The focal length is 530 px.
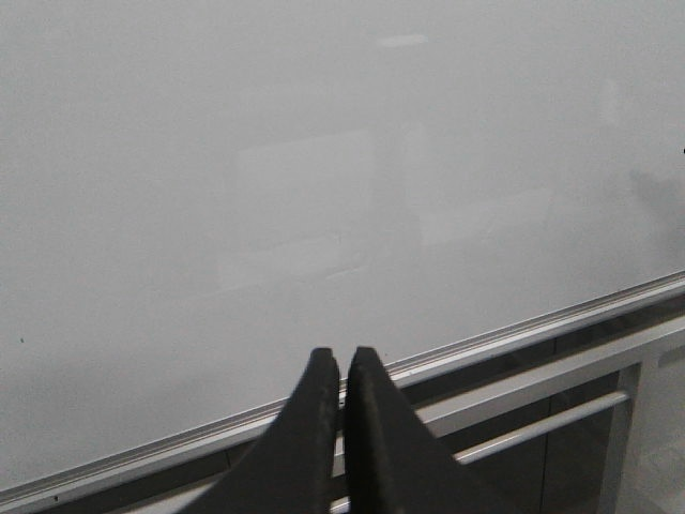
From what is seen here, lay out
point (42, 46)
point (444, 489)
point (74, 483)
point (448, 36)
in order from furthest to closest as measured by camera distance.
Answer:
1. point (74, 483)
2. point (448, 36)
3. point (42, 46)
4. point (444, 489)

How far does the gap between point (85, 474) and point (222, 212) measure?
0.550 feet

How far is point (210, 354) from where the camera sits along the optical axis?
11.54 inches

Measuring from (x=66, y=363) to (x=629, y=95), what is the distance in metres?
0.354

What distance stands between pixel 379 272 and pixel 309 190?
69 mm

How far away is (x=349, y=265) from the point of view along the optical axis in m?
0.301

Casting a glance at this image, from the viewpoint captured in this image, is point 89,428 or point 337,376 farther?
point 89,428

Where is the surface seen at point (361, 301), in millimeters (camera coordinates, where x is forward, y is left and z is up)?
(314, -11, -39)

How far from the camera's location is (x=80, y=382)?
10.78 inches

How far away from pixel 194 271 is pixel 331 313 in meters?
0.084

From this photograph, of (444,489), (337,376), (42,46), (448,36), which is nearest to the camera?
(444,489)

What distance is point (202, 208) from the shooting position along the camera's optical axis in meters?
0.261

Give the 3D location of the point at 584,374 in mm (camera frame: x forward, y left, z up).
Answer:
(407, -185, -106)

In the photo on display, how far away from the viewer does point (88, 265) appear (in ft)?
0.829

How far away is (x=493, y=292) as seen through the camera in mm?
349

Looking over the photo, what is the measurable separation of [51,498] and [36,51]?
0.759ft

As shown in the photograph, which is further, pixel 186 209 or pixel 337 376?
pixel 186 209

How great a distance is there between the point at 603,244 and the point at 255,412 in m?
0.258

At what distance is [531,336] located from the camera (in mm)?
371

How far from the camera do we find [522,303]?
1.187 ft

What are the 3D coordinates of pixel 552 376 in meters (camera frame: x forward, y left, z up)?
(0.395, -0.156, -0.105)

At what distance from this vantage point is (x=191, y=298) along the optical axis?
0.276 m
